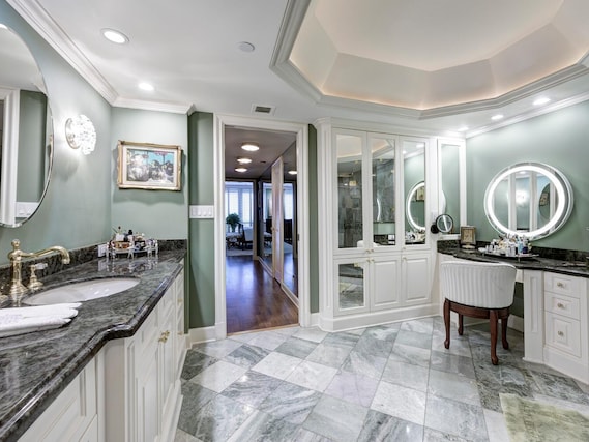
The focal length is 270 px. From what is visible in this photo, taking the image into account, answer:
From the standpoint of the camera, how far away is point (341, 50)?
2347mm

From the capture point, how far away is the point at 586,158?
88.7 inches

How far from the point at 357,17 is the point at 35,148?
7.16ft

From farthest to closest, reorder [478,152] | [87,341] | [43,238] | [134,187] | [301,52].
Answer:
[478,152] > [134,187] > [301,52] > [43,238] > [87,341]

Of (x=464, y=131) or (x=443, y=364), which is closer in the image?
(x=443, y=364)

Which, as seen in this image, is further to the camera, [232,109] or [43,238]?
[232,109]

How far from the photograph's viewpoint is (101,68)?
200 centimetres

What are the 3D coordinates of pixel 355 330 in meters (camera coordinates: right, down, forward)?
(0.68, 1.20, 2.89)

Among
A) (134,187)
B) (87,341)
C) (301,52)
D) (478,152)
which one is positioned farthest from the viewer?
(478,152)

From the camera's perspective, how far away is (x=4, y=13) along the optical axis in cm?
137

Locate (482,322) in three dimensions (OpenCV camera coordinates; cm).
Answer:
(219, 118, 300)

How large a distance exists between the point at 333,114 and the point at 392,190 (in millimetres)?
1128

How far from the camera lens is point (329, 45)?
2.23m

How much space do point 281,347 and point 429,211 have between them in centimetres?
231

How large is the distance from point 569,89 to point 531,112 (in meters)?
0.46

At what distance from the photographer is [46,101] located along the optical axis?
158 centimetres

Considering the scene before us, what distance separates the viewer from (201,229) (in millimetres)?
2745

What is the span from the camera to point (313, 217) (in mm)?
3057

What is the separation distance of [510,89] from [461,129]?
79cm

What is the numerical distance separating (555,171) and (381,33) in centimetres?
212

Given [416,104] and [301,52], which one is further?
[416,104]

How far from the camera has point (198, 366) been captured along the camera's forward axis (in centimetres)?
227

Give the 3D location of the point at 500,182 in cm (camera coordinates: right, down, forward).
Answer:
(238, -44, 296)
